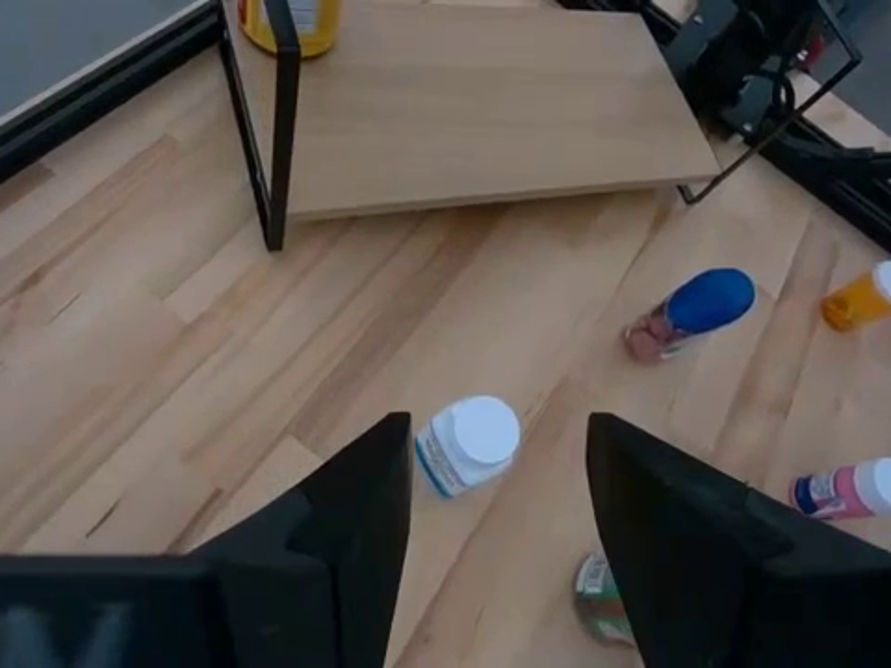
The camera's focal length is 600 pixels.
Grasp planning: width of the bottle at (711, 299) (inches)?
1.5 inches

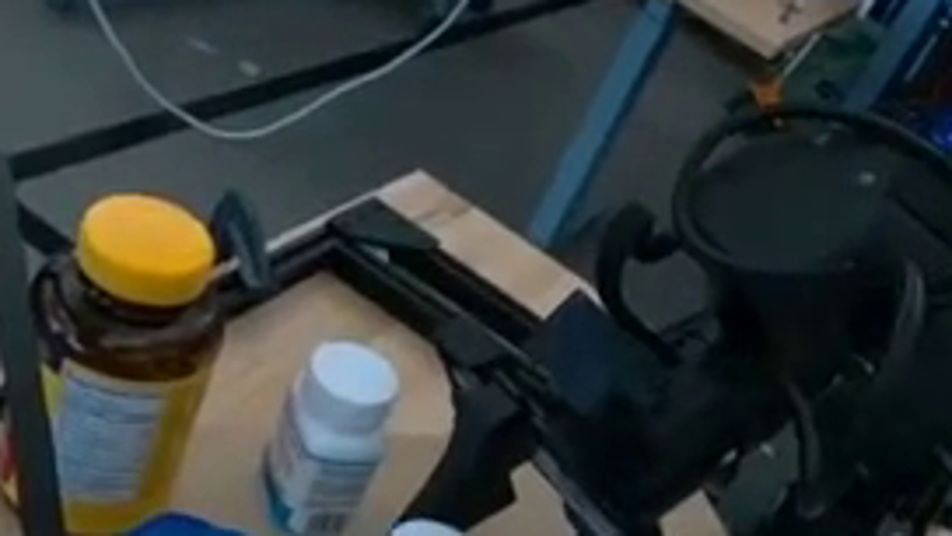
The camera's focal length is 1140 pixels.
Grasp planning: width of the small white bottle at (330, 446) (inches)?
1.8 inches

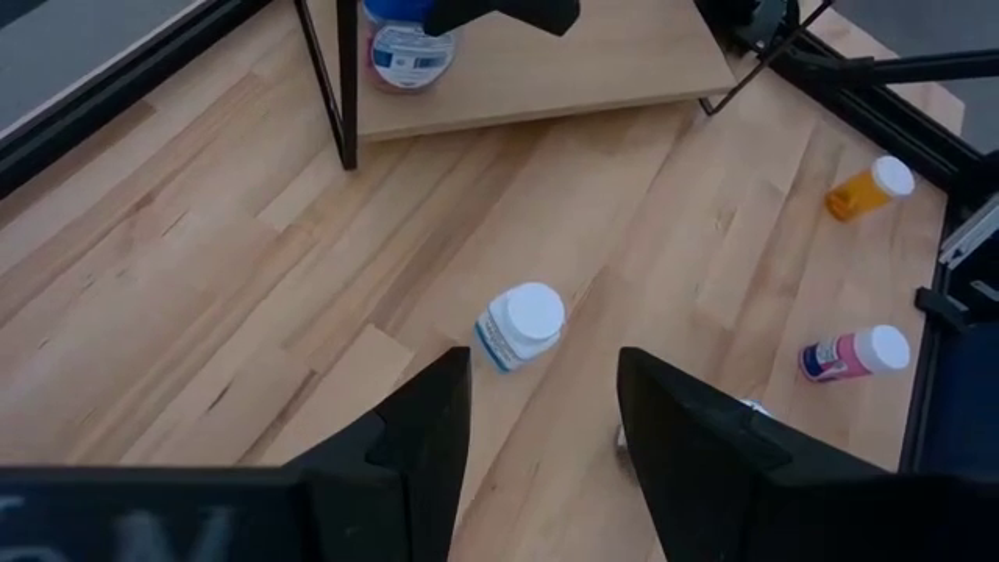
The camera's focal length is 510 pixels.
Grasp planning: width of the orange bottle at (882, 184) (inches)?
1.6 inches

